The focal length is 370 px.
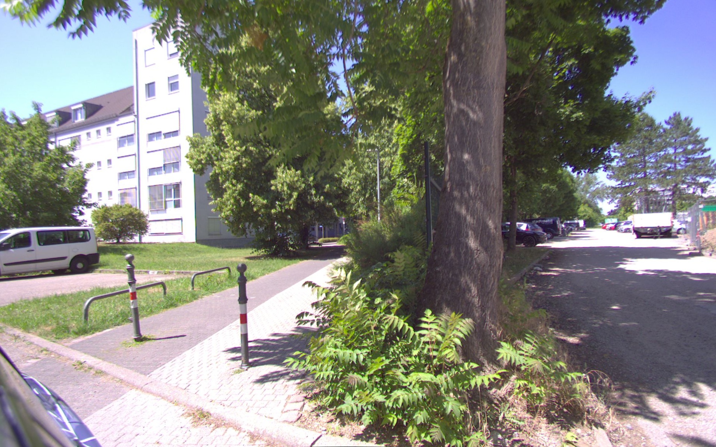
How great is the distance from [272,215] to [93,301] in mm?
10116

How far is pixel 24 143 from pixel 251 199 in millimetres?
14289

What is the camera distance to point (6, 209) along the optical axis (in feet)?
62.4

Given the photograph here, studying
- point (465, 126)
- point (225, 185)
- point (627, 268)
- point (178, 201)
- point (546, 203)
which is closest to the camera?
point (465, 126)

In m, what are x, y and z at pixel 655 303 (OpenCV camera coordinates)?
(5.20, 1.35, 6.38)

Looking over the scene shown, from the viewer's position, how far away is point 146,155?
34.1 metres

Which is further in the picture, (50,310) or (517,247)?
(517,247)

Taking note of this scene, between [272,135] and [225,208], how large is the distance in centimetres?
1444

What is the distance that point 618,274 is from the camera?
9.69 meters

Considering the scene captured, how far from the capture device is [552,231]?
34321 mm

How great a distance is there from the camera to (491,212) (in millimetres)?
2750

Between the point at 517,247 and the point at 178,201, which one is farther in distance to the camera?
the point at 178,201

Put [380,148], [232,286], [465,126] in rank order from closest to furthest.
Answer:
[465,126], [380,148], [232,286]

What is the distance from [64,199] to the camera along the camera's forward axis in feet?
69.5

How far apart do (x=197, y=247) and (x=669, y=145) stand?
62294mm

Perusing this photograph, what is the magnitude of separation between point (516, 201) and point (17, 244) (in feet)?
67.2

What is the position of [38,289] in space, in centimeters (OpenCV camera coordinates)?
(-884, 185, 1049)

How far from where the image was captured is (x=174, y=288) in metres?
8.75

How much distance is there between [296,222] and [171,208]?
19588 mm

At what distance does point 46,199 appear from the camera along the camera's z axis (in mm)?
20540

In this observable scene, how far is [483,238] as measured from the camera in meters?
2.72

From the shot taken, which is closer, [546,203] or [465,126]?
[465,126]

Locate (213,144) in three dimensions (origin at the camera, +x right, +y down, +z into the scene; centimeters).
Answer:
(-717, -393, 1925)
